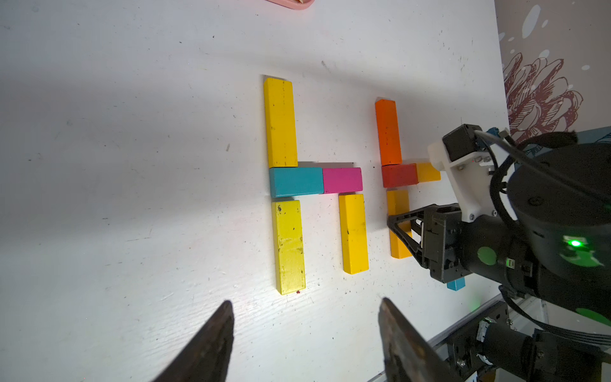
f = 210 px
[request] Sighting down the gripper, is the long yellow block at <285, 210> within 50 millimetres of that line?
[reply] yes
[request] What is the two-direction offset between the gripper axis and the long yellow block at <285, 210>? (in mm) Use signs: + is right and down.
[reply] (-20, +32)
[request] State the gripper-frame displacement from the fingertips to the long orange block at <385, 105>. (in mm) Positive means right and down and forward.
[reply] (+116, -48, +261)
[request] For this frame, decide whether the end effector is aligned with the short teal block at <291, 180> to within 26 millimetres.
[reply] yes
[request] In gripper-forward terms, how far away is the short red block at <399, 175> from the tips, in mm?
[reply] 219
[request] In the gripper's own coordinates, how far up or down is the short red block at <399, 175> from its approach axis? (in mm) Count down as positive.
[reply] +36
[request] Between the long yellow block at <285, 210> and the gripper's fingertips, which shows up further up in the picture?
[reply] the long yellow block at <285, 210>
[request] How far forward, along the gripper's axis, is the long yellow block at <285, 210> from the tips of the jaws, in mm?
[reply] 126
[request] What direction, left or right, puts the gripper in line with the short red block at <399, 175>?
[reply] right
